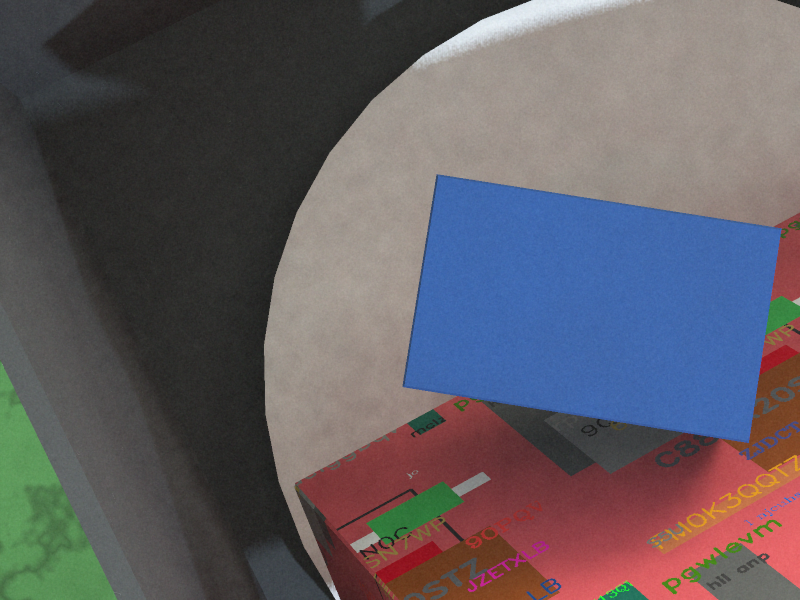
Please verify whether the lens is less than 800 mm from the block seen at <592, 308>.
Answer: yes
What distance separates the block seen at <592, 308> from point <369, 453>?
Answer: 108 mm
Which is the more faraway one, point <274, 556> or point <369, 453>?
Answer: point <274, 556>
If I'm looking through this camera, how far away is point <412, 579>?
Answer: 468 mm
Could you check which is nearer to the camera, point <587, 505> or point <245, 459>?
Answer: point <587, 505>
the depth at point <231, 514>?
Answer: 615 mm
